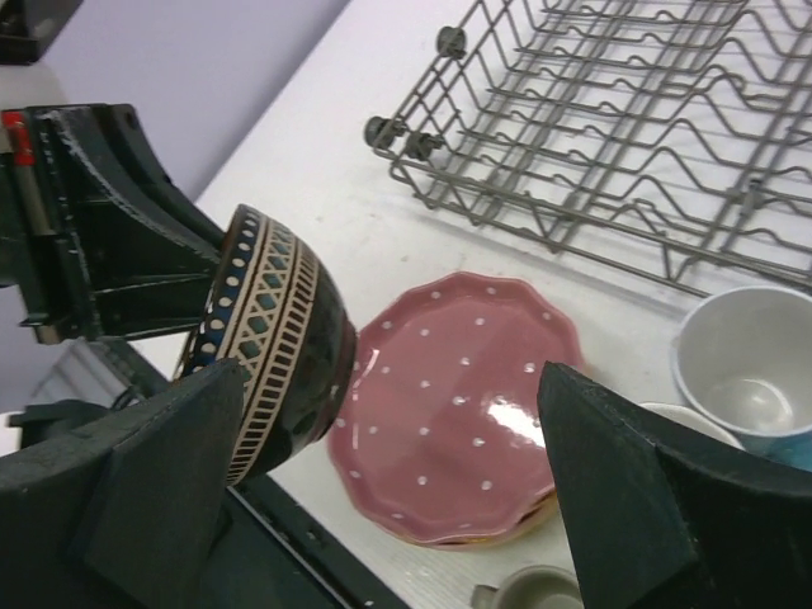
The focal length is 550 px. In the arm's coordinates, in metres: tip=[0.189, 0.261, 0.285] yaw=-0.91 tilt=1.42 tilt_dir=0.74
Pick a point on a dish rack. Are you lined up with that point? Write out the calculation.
Dish rack: at (694, 140)
Spot straight below the gripper: (585, 522)
Error right in the image ≈ 0.140 m
Error up in the image ≈ 0.295 m
Image right, in the arm's axes = (cos(yaw), sin(yaw)) = (cos(-0.91), sin(-0.91)) = (0.614, -0.790)
Image up, in the arm's axes = (-sin(yaw), cos(yaw)) = (0.790, 0.614)
Move = error right × image right + error up × image up = 0.140 × (0.614, -0.790) + 0.295 × (0.790, 0.614) = (0.319, 0.071) m
Goal = tip + move = (0.189, 0.261) + (0.319, 0.071) = (0.508, 0.332) m
Distance to move = √(0.319² + 0.071²) = 0.327 m
Lined up (within 0.02 m)? 0.327 ≥ 0.02, so no
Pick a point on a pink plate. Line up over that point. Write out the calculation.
Pink plate: at (437, 437)
Spot straight below the gripper: (585, 522)
Error right in the image ≈ -0.085 m
Error up in the image ≈ 0.056 m
Image right, in the arm's axes = (cos(yaw), sin(yaw)) = (cos(-0.91), sin(-0.91)) = (0.614, -0.790)
Image up, in the arm's axes = (-sin(yaw), cos(yaw)) = (0.790, 0.614)
Move = error right × image right + error up × image up = -0.085 × (0.614, -0.790) + 0.056 × (0.790, 0.614) = (-0.008, 0.102) m
Goal = tip + move = (0.189, 0.261) + (-0.008, 0.102) = (0.181, 0.363) m
Distance to move = √((-0.008)² + 0.102²) = 0.102 m
Lined up before the move (within 0.02 m)? 0.102 ≥ 0.02, so no
